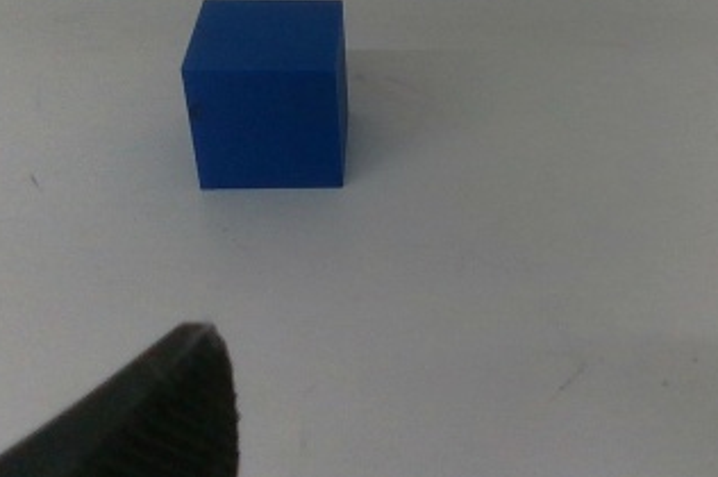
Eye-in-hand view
> How far is the blue cube at pixel x=264, y=91 from where the picture was taken?
around 35.6 centimeters
> The blue cube at pixel x=264, y=91 less wide than 3 centimeters?
no
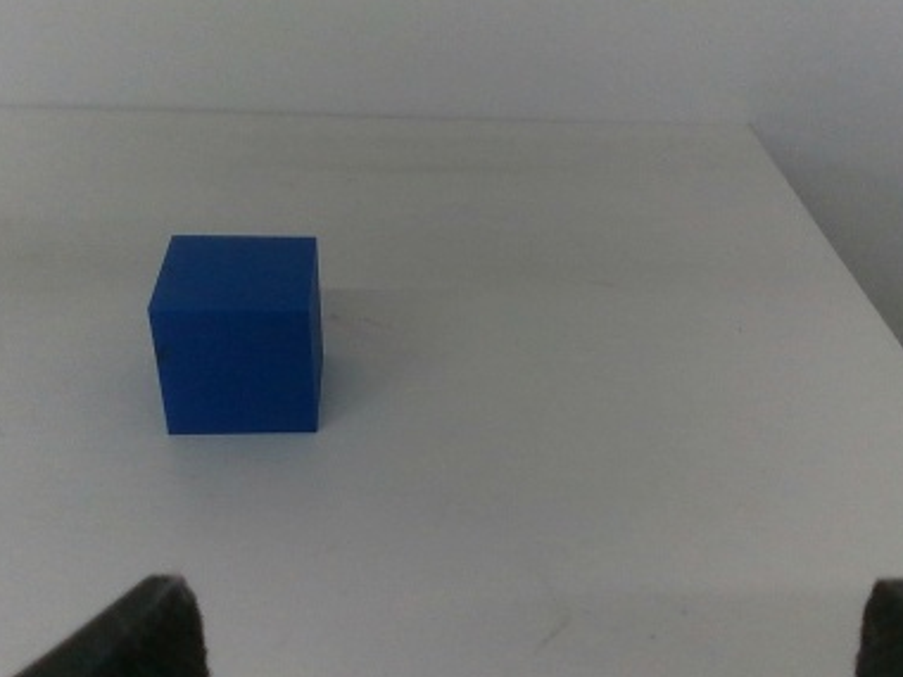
> How far is the blue cube at pixel x=234, y=333 from where the picture was taken?
around 35.8 centimeters
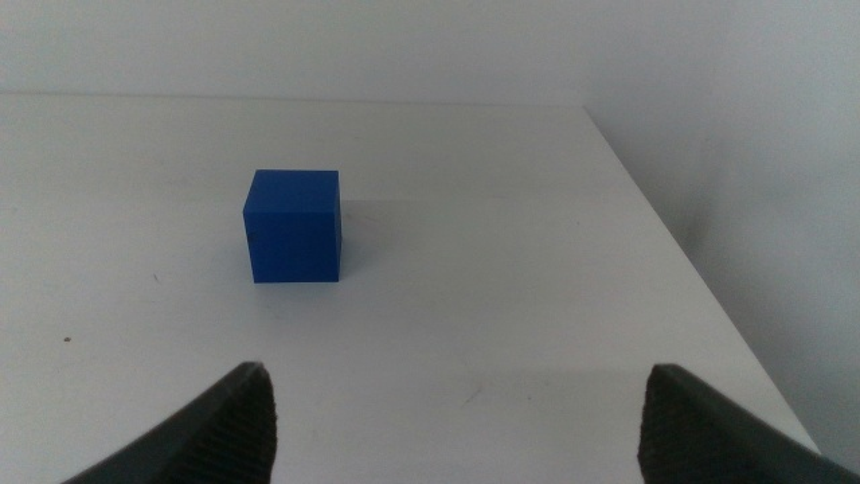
> How far is the blue cube at pixel x=294, y=225 from where the picture was taken?
around 35.6 centimeters
